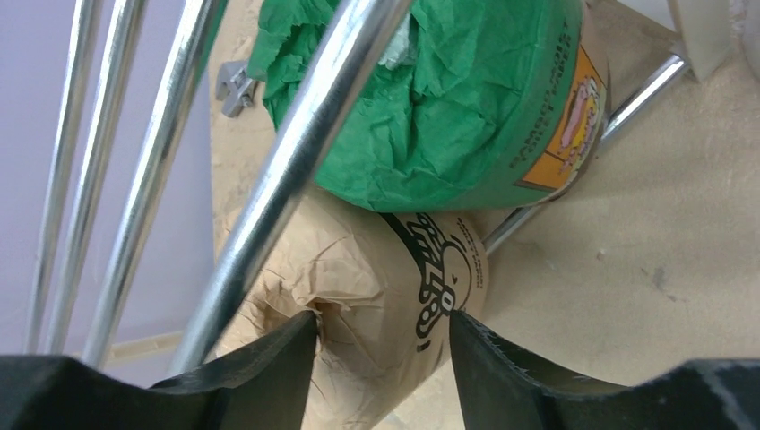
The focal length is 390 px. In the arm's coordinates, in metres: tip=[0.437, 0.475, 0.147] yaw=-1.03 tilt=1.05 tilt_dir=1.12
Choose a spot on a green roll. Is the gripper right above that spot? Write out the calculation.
Green roll: at (460, 116)
Spot straight below the gripper: (380, 315)
Offset right in the image ~ 0.050 m
Offset up in the image ~ 0.058 m
Image right, in the arm's axes = (cos(yaw), sin(yaw)) = (cos(-1.03), sin(-1.03)) = (0.515, -0.857)
Image up, in the arm's axes = (-sin(yaw), cos(yaw)) = (0.857, 0.515)
Move = offset right * image right + offset up * image up = 0.050 * (0.515, -0.857) + 0.058 * (0.857, 0.515) = (0.075, -0.013) m
Goal = tip + move = (0.437, 0.475) + (0.075, -0.013) = (0.512, 0.462) m
Distance to move = sqrt(0.075**2 + (-0.013)**2) = 0.076 m
Lined up (within 0.02 m)? 0.076 >= 0.02, so no
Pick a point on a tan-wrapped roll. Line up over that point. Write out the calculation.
Tan-wrapped roll: at (375, 269)
Spot straight below the gripper: (380, 315)
Offset right in the image ~ 0.011 m
Offset up in the image ~ 0.018 m
Image right, in the arm's axes = (cos(yaw), sin(yaw)) = (cos(-1.03), sin(-1.03)) = (0.515, -0.857)
Image up, in the arm's axes = (-sin(yaw), cos(yaw)) = (0.857, 0.515)
Move = offset right * image right + offset up * image up = 0.011 * (0.515, -0.857) + 0.018 * (0.857, 0.515) = (0.021, 0.000) m
Goal = tip + move = (0.437, 0.475) + (0.021, 0.000) = (0.458, 0.475) m
Distance to move = sqrt(0.021**2 + 0.000**2) = 0.021 m
Lined up already (within 0.02 m)? 0.021 >= 0.02, so no
